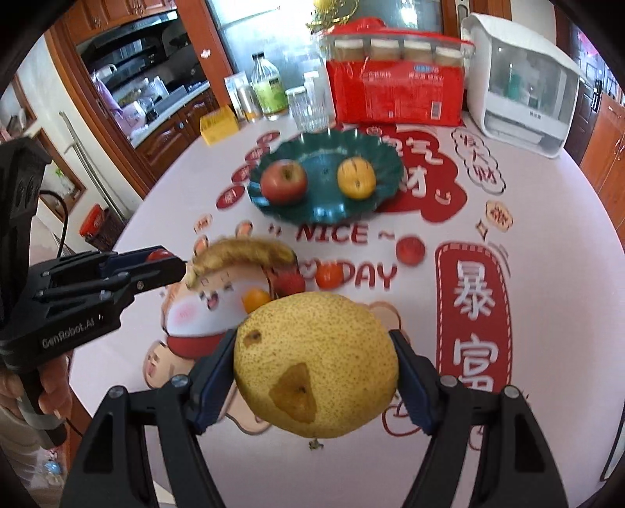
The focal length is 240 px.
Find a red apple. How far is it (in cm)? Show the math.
Pixel: (284, 183)
Edges: (260, 185), (307, 180)
Size in the image = √((307 - 260)² + (185 - 180)²) = 47 px
True size ≈ 6.3 cm
Depth = focal length · true size / size in the image = 240 · 6.3 / 47 = 32.2 cm
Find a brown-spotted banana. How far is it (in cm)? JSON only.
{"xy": [244, 254], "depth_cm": 27.7}
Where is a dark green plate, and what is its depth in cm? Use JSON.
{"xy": [328, 207], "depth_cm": 31.6}
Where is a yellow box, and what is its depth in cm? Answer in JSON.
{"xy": [219, 125], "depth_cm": 51.4}
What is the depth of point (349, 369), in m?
0.078
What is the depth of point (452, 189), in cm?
30.4
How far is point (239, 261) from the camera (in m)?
0.287
